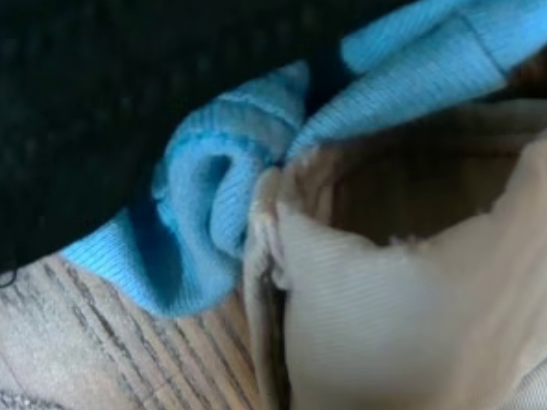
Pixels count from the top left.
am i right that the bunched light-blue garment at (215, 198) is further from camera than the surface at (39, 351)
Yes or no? no
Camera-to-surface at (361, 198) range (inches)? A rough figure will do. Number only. 3
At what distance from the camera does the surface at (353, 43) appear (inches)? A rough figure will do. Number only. 3
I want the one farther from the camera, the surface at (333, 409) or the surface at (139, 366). surface at (139, 366)
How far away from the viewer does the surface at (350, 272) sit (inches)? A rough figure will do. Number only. 3
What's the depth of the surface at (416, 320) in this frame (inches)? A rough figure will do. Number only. 3
